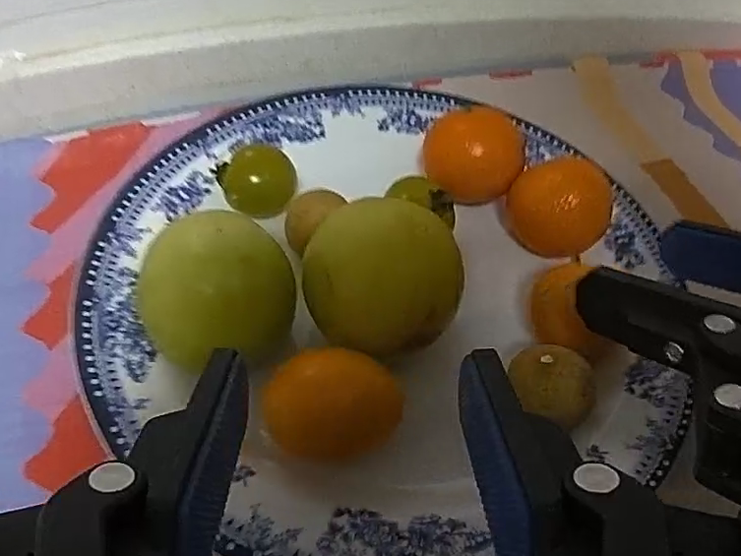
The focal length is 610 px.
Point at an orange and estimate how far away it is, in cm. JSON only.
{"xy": [330, 401], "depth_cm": 14.6}
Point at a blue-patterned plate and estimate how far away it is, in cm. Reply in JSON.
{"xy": [390, 525], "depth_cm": 14.5}
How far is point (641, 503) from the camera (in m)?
0.068
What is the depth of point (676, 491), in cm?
15.9
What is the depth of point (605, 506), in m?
0.068
